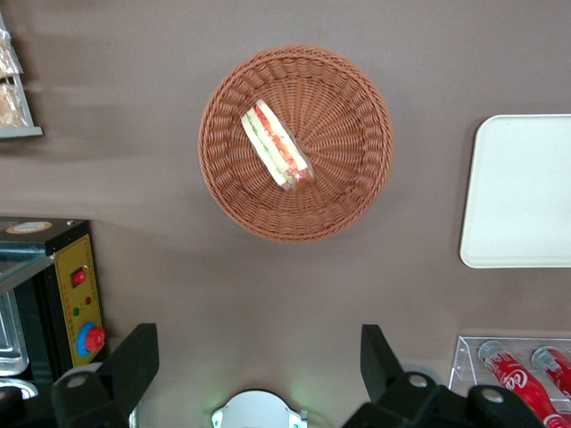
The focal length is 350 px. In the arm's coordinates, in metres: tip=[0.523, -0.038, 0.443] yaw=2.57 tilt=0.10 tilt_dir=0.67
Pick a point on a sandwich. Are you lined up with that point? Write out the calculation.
Sandwich: pixel (278, 147)
Spot straight below the gripper: (287, 182)
Error right in the image ~ -0.008 m
Error up in the image ~ 0.065 m
Image right, in the arm's axes = (cos(yaw), sin(yaw)) = (cos(2.57), sin(2.57)) = (-0.841, 0.541)
Image up, in the arm's axes = (-sin(yaw), cos(yaw)) = (-0.541, -0.841)
Move = error right * image right + error up * image up = -0.008 * (-0.841, 0.541) + 0.065 * (-0.541, -0.841) = (-0.028, -0.059) m
New position = tip + move = (0.523, -0.038) + (-0.028, -0.059) = (0.495, -0.097) m
Length of the move = sqrt((-0.028)**2 + (-0.059)**2) = 0.065 m
Lined up (within 0.02 m)? 0.065 >= 0.02, so no
